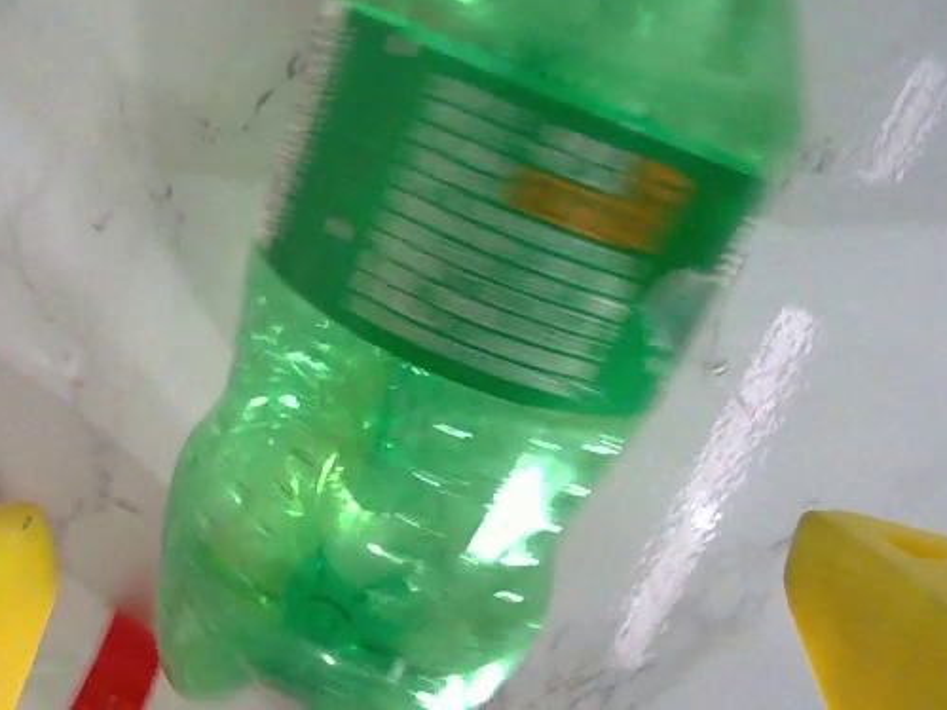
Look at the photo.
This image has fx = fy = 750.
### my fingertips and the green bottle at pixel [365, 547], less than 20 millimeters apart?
Yes

